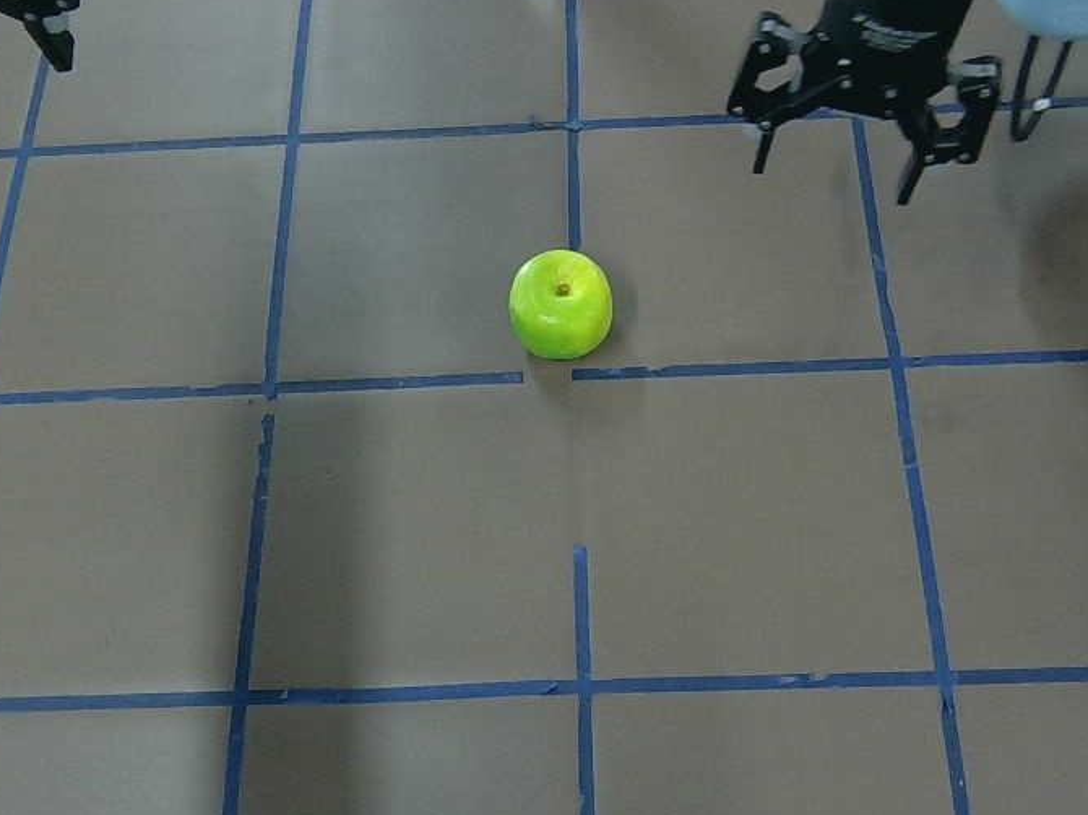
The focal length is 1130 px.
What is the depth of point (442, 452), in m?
0.866
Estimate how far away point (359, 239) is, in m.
0.945
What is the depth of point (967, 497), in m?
0.830
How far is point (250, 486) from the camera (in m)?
0.862
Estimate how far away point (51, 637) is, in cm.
82.4
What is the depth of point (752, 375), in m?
0.873
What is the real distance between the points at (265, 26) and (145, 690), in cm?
60.1
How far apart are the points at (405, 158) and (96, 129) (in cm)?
28.1
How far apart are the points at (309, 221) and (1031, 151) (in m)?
0.607
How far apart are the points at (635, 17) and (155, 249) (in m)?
0.473
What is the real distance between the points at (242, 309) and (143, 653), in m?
0.282
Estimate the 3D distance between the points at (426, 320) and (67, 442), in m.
0.296
